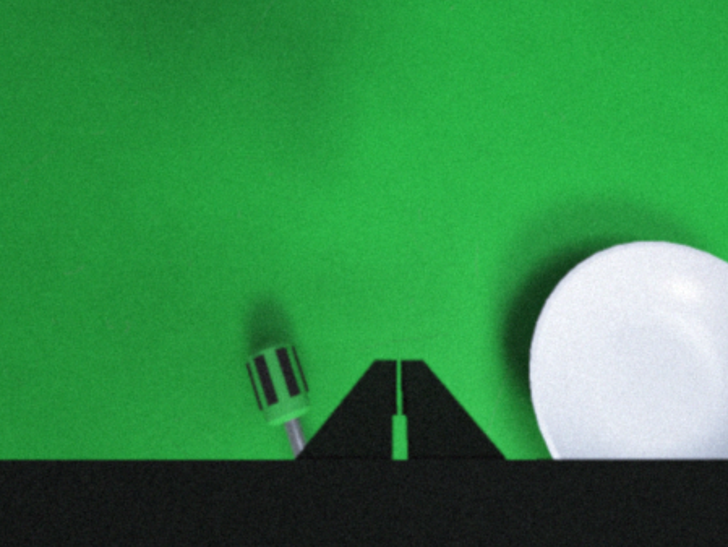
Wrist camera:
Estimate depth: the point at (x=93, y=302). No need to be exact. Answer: ~27 centimeters
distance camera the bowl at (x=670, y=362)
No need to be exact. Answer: ~27 centimeters
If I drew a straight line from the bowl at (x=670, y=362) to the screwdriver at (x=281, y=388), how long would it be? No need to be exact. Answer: ~22 centimeters
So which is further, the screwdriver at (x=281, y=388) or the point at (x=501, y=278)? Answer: The point at (x=501, y=278)
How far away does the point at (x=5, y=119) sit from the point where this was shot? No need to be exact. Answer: ~30 centimeters
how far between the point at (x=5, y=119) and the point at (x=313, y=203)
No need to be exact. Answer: ~20 centimeters
